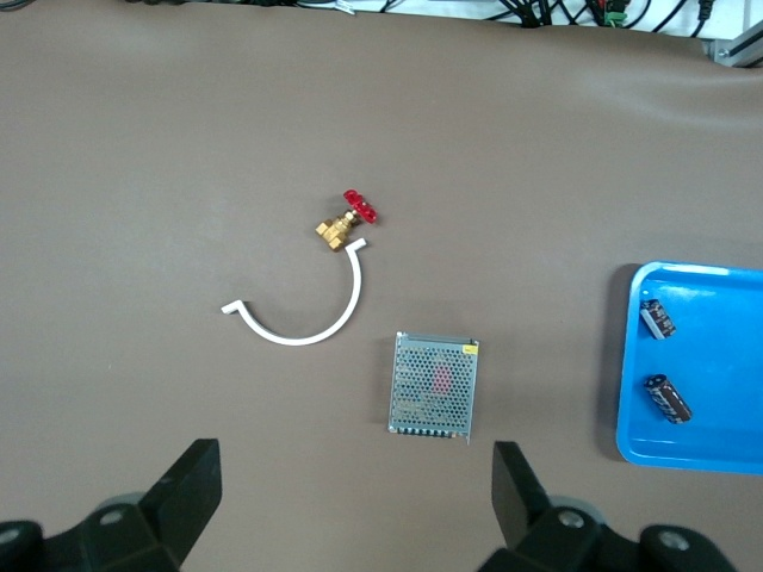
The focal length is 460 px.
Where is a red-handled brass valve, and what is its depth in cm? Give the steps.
Pixel: (335, 231)
Edge pixels: (324, 239), (365, 201)
Size in pixels = sqrt((365 - 324)^2 + (239 - 201)^2) = 56 px
True size ≈ 7.0 cm
Distance from the camera = focal length * true size / size in pixels = 460 * 7.0 / 56 = 57.5 cm
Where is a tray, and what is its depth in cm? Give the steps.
Pixel: (711, 358)
Edge pixels: (688, 469), (703, 265)
Size in pixels = sqrt((703 - 688)^2 + (469 - 265)^2) = 205 px
True size ≈ 26.2 cm
Distance from the camera = focal length * true size / size in pixels = 460 * 26.2 / 205 = 58.8 cm
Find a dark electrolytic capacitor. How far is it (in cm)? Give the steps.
Pixel: (671, 404)
Edge pixels: (652, 377), (684, 422)
Size in pixels = sqrt((684 - 652)^2 + (422 - 377)^2) = 55 px
True size ≈ 6.9 cm
Distance from the camera = focal length * true size / size in pixels = 460 * 6.9 / 55 = 57.7 cm
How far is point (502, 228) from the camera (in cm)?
60.9
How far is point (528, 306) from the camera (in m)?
0.610
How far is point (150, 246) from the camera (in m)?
0.592
